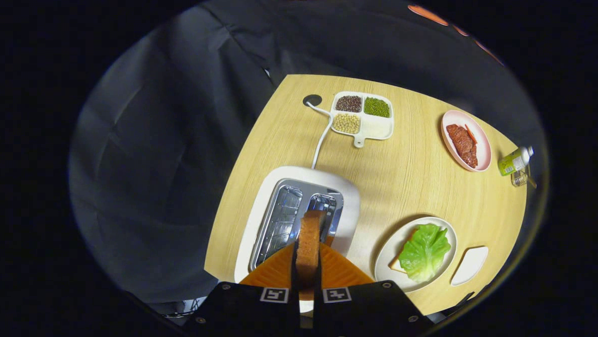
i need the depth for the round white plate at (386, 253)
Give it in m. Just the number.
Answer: 0.252
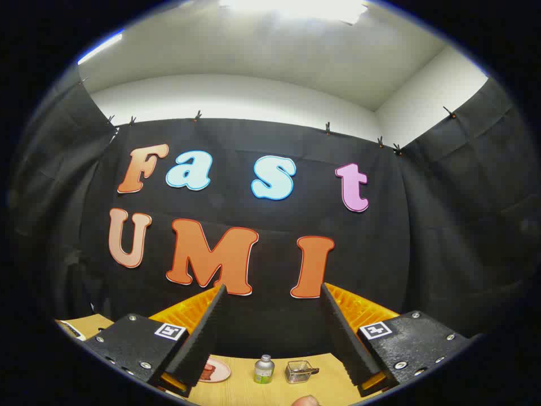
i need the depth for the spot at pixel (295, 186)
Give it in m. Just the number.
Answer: 0.815
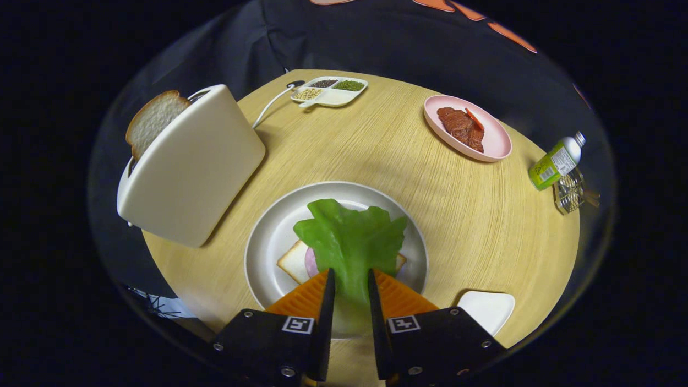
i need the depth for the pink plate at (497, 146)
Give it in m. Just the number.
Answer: 0.255
